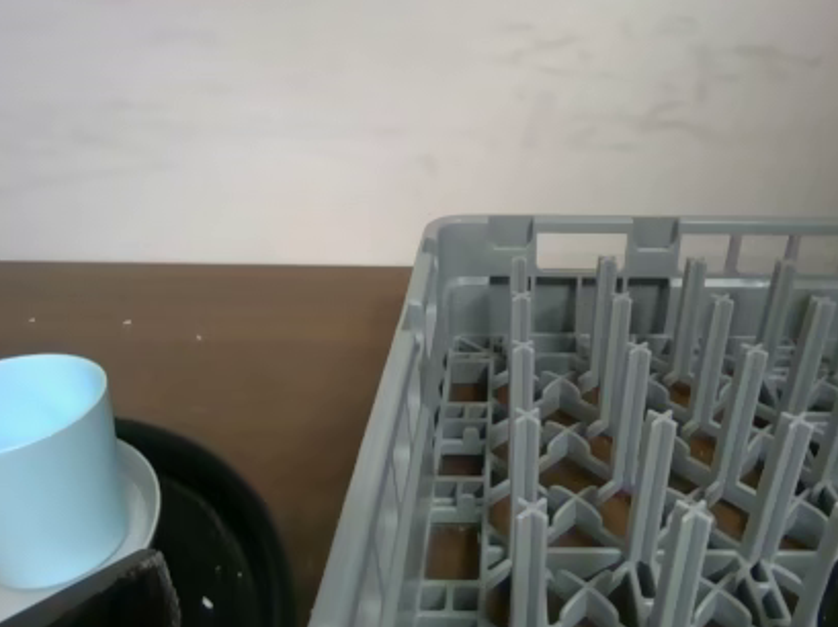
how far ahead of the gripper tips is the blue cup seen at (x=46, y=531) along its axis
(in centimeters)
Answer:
14.2 centimeters.
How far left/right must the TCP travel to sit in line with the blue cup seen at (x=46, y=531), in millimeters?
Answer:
Left: 183 millimeters.
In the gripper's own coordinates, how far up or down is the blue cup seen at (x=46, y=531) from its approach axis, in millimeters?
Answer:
Down: 112 millimeters.
